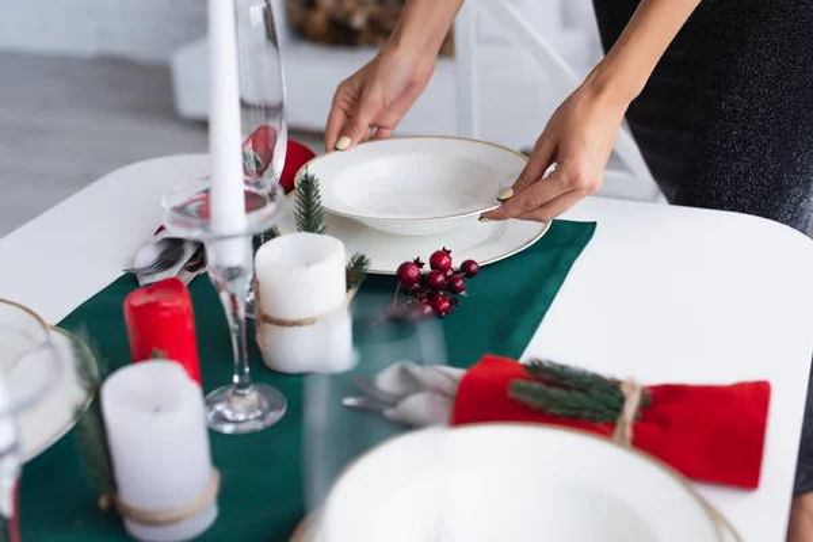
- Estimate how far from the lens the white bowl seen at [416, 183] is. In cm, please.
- 148.7 cm
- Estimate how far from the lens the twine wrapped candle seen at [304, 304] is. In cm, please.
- 110.8 cm
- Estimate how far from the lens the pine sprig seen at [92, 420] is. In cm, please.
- 96.2 cm
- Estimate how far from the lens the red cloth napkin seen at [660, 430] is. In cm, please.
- 103.4 cm
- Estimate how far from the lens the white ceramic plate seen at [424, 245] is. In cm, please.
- 134.8 cm
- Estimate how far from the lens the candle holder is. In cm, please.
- 102.8 cm
